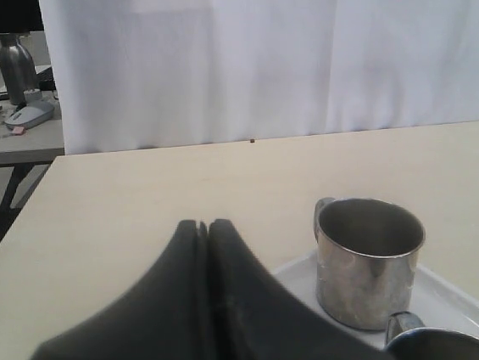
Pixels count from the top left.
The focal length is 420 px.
the mug at pixel (370, 239) end-to-end length: 0.109 meters
the tray at pixel (441, 304) / the computer mouse at pixel (37, 112) distance: 0.874 meters
